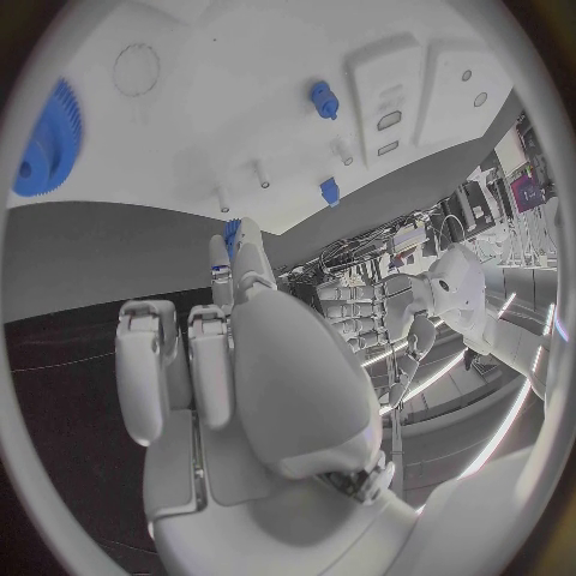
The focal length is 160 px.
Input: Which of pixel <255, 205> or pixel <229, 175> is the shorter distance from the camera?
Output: pixel <229, 175>
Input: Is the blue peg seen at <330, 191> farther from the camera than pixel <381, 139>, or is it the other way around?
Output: blue peg seen at <330, 191>
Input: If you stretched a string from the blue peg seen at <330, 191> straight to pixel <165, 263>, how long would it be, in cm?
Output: 24.5
